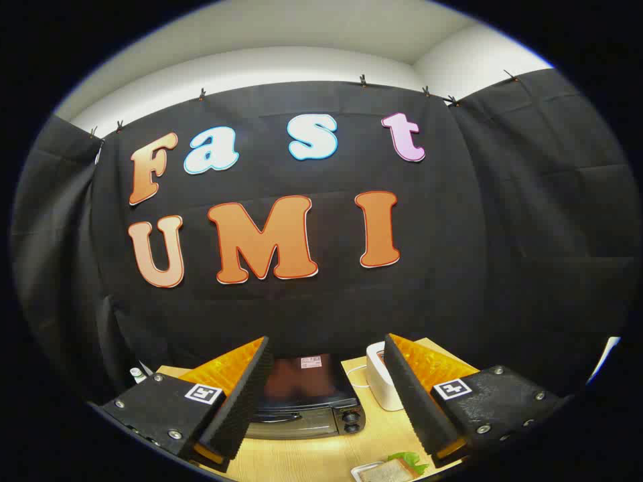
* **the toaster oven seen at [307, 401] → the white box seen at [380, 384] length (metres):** 0.199
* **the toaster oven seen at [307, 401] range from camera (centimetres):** 27.8
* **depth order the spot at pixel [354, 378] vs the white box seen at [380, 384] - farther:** spot at pixel [354, 378]
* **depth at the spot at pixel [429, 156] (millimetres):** 790
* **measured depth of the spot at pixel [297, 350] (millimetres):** 695
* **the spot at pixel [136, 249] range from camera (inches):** 25.7
